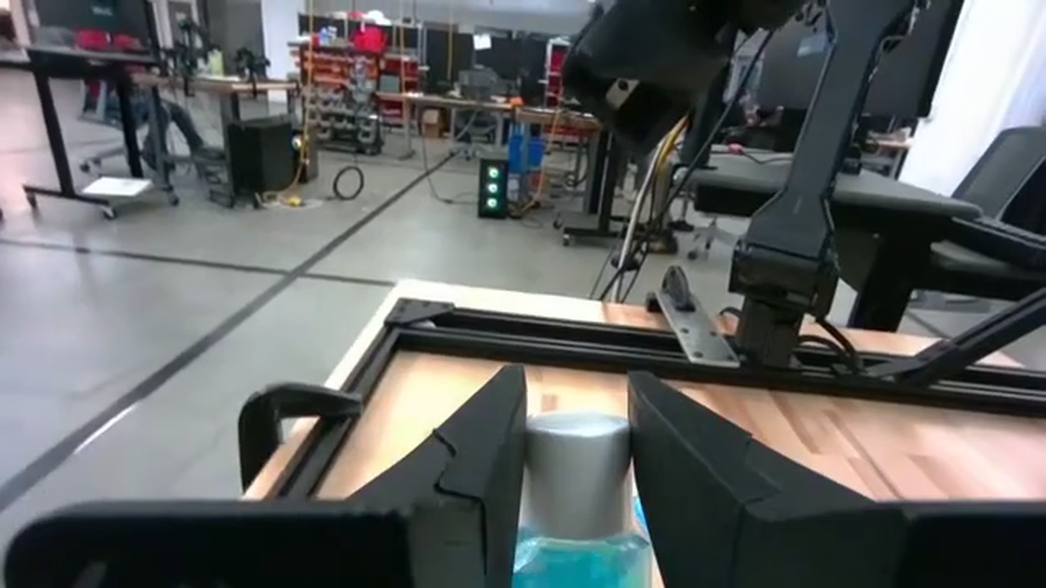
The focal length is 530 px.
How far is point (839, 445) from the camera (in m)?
0.439
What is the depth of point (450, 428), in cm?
7.8
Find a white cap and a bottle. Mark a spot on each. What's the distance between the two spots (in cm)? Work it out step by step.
White cap: at (579, 456), depth ≈ 9.5 cm
Bottle: at (582, 549), depth ≈ 9.6 cm
Gap in the image plane ≈ 1.7 cm
Depth gap = 9.6 − 9.5 = 0.1 cm
Straight-line distance = √(gap in the image plane² + depth gap²) = √(1.7² + 0.1²) = 1.7 cm
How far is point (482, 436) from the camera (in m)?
0.075
